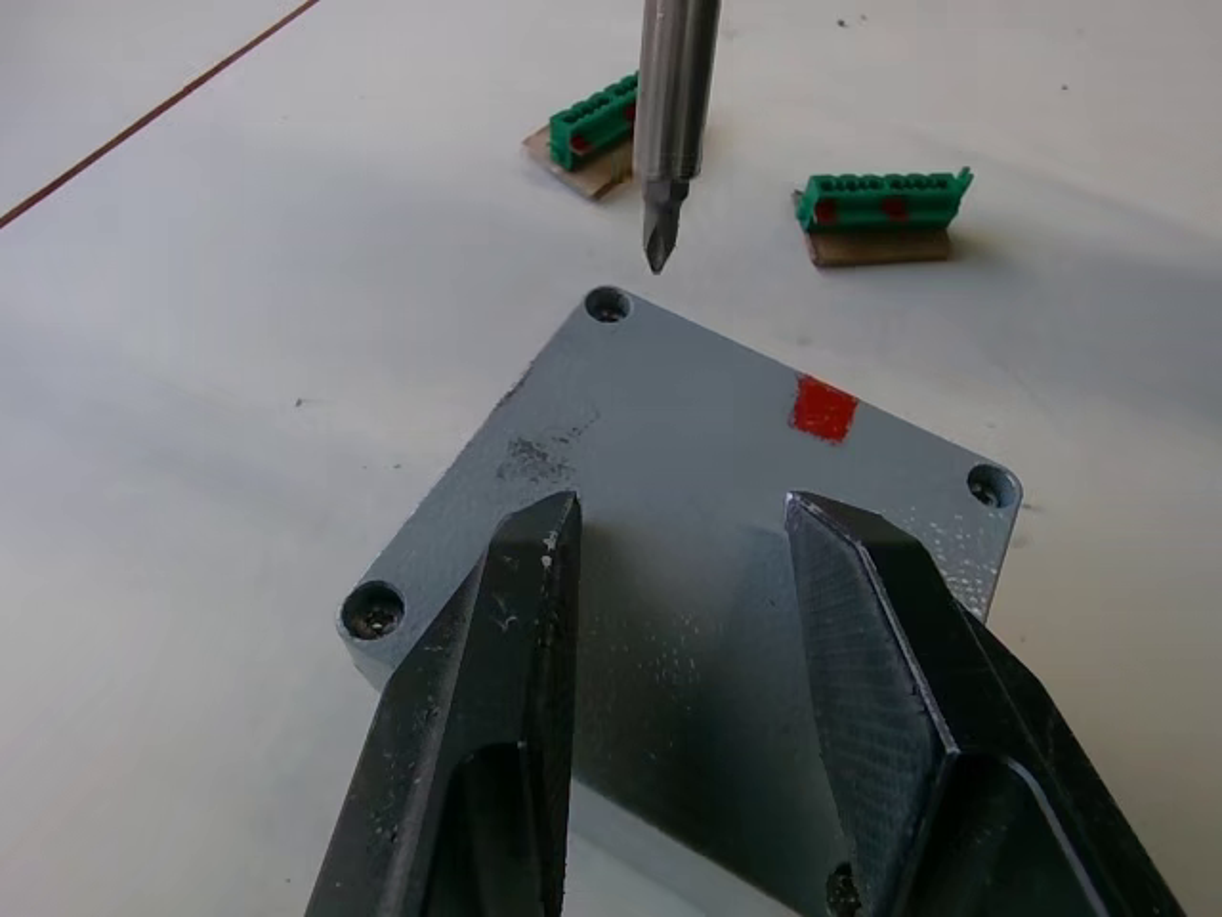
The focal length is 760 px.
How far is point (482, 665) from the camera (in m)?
0.064
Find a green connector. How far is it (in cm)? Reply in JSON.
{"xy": [587, 128], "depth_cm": 21.3}
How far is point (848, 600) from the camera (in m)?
0.078
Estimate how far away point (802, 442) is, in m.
0.116
